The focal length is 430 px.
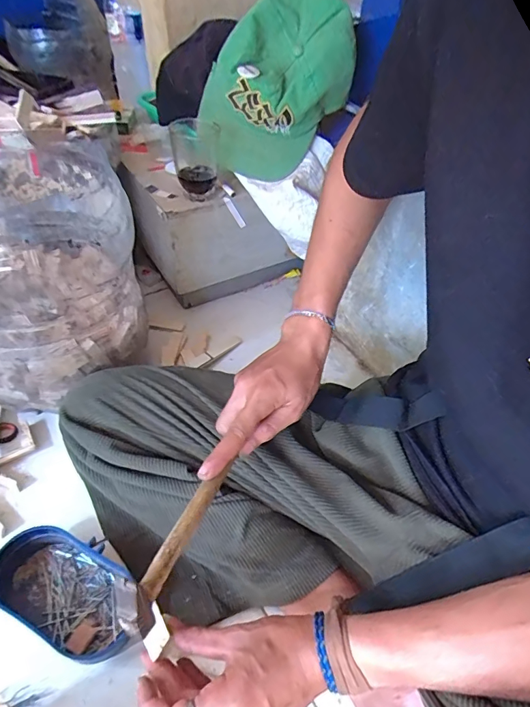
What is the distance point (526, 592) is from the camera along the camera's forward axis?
28.2cm

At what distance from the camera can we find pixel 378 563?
0.377 metres

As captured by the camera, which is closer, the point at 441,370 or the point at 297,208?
the point at 441,370

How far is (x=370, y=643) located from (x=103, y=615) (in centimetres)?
28.2

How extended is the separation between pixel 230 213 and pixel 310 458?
0.419 metres

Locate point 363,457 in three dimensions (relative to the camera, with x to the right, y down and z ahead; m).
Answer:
(0.103, 0.110, 0.448)

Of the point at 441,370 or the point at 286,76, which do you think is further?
the point at 286,76

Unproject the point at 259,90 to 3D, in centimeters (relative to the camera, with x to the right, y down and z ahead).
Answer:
(-0.7, -35.9, 58.5)

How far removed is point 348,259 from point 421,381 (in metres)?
0.149

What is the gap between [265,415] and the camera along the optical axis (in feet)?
1.317

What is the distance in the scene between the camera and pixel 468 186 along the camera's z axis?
24.8cm

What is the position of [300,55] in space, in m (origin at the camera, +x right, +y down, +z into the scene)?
(0.050, -0.421, 0.605)

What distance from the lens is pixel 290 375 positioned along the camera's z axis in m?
0.412

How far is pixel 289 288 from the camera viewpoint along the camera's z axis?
2.749 feet

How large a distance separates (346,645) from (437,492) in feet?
0.481

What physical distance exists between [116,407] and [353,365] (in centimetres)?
39.0

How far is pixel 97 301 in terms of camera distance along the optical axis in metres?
0.505

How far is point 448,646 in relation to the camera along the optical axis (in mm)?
284

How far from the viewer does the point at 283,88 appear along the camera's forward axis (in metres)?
0.600

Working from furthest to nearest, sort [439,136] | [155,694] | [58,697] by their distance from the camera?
[58,697]
[155,694]
[439,136]

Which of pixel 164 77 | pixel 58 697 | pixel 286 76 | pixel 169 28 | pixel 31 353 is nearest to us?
pixel 58 697

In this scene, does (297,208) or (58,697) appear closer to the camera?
(58,697)

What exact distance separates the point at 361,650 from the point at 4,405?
501 mm
